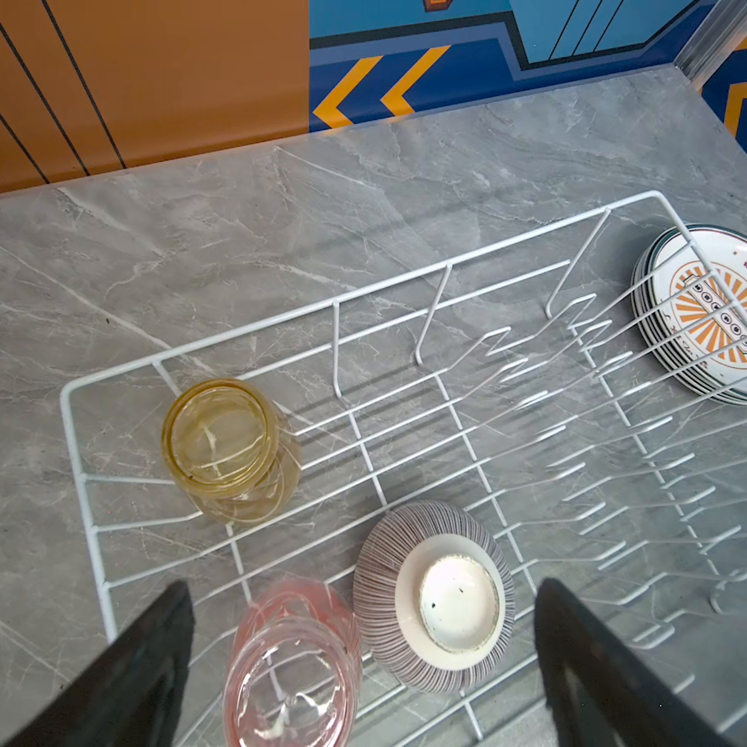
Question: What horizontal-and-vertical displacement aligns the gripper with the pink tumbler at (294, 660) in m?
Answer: left: 0.033 / down: 0.122

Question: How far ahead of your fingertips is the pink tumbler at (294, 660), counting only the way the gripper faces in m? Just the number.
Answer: 0.061

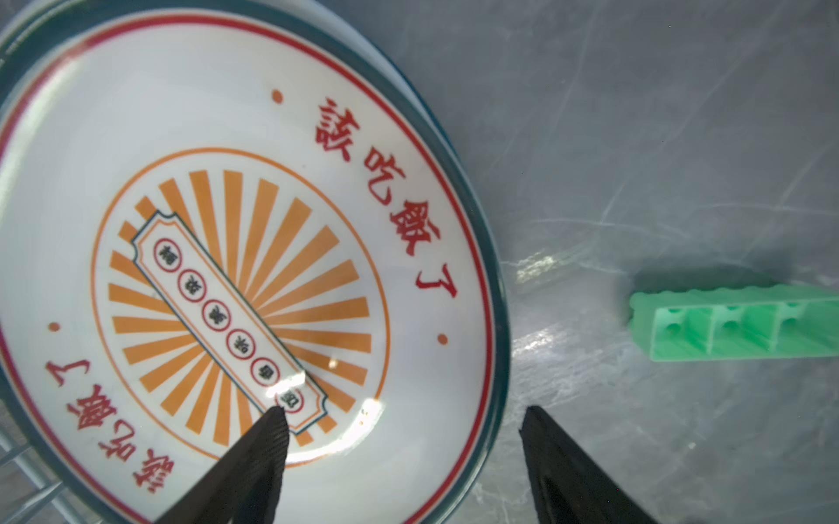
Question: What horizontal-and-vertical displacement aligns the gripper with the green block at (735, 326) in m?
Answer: right: 0.123 / up: 0.015

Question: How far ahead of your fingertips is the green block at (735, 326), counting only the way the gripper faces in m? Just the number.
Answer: 0.023

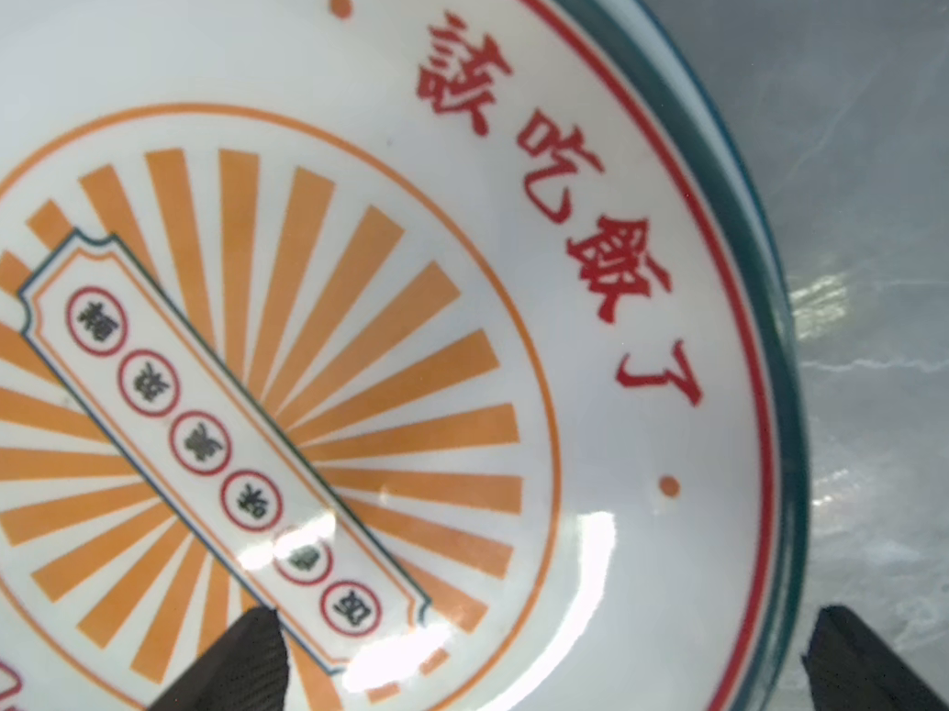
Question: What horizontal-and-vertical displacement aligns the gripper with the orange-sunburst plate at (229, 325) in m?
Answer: left: 0.053 / up: 0.036

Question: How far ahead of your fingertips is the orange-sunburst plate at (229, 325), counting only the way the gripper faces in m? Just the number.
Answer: 0.028

